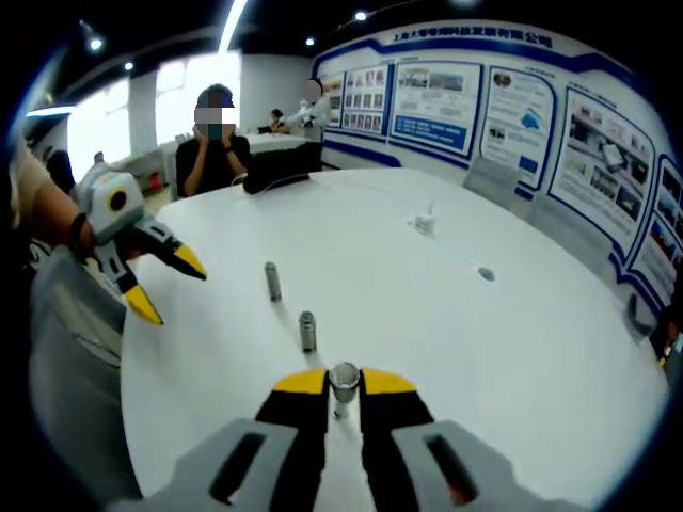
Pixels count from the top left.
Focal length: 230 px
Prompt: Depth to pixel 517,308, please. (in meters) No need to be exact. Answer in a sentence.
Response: Looking through the camera, pixel 517,308 is about 0.30 m away.

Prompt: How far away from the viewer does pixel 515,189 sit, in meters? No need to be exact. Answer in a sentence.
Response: Pixel 515,189 sits 1.46 m from the camera.

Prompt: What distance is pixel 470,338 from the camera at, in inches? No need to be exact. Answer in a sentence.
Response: Seen from the camera, pixel 470,338 lies at a depth of 10 in.

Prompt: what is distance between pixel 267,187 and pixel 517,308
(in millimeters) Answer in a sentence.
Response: Between pixel 267,187 and pixel 517,308, the distance is 682 mm.

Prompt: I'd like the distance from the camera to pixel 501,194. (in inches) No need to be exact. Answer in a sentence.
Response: Pixel 501,194 appears at a camera distance of 56 in.

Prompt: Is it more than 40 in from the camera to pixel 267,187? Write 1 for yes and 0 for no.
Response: 0

